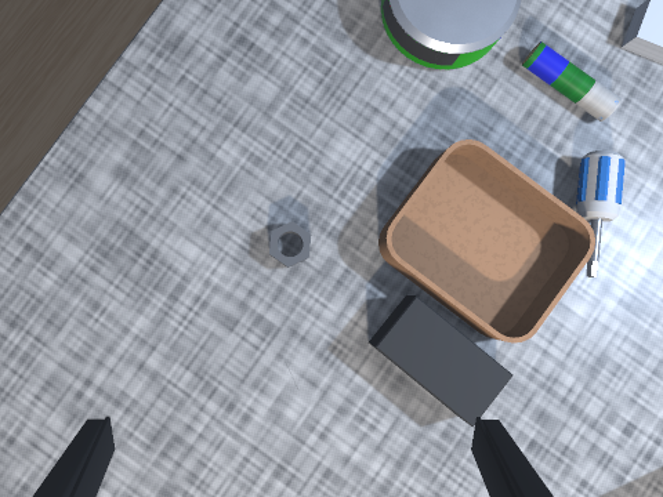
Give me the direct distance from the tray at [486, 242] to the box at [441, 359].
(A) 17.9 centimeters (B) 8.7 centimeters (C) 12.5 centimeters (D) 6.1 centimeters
(B) 8.7 centimeters
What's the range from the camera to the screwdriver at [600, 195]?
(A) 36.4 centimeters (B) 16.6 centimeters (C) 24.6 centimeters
(A) 36.4 centimeters
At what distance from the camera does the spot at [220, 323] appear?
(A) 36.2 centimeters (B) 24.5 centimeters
(A) 36.2 centimeters
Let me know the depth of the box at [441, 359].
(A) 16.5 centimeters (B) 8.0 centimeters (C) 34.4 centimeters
(C) 34.4 centimeters
